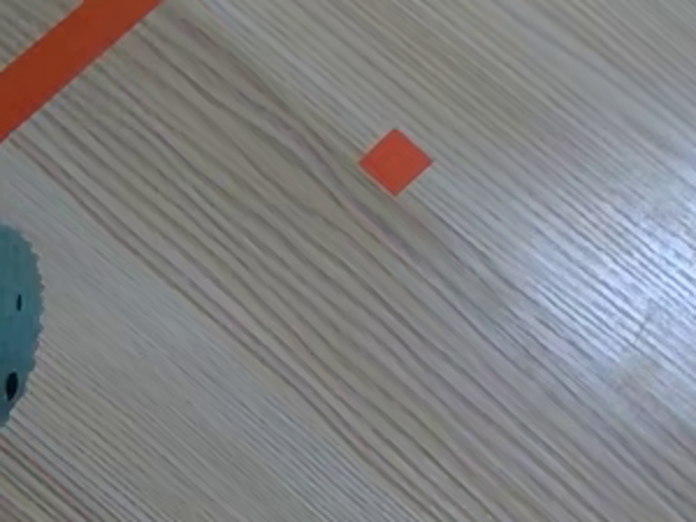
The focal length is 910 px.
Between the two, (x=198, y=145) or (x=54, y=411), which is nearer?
(x=54, y=411)

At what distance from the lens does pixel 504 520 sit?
0.998 ft

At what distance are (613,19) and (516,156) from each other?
0.07 metres

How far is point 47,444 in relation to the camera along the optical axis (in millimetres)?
309

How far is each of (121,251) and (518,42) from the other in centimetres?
16.7

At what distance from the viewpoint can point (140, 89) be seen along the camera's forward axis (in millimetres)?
341

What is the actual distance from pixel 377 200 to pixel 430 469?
9.7 centimetres

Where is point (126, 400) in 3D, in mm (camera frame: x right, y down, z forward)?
(-72, 46, 313)

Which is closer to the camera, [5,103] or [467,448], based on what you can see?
[467,448]

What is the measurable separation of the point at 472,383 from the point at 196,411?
0.307 ft

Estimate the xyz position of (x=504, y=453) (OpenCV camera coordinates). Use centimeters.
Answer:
(5.4, 6.6, 31.0)

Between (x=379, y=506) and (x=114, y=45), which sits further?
(x=114, y=45)

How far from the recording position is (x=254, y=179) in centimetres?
33.3

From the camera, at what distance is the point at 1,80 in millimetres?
341

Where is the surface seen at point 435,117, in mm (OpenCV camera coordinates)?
(33, -54, 341)

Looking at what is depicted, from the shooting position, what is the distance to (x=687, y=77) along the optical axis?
347 mm

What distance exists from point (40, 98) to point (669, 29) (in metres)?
0.24

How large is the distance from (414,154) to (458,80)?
3.5cm

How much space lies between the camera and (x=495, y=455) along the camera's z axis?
0.31 metres

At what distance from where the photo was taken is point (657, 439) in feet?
1.02

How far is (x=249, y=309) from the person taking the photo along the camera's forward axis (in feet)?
1.05
